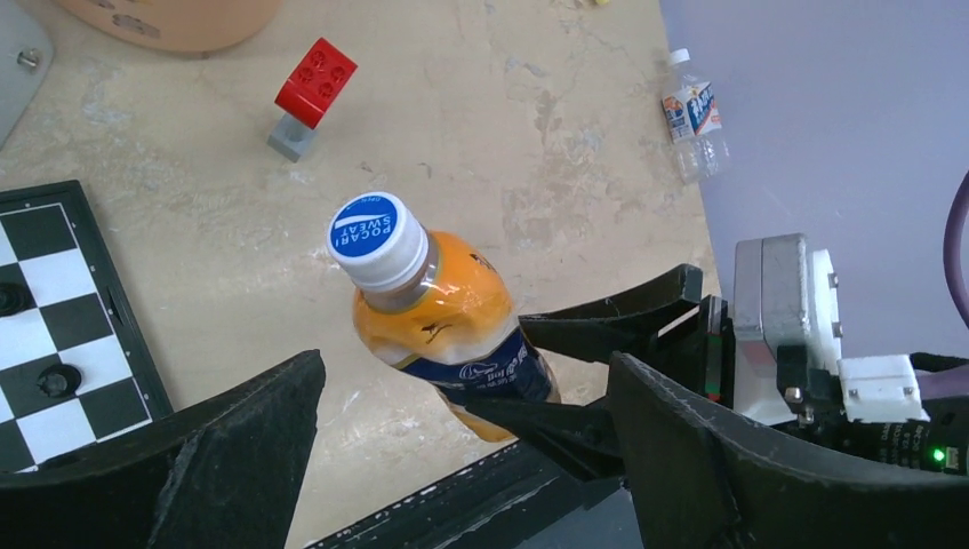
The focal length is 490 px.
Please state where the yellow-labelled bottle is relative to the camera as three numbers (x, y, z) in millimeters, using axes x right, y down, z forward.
-21, 15, 183
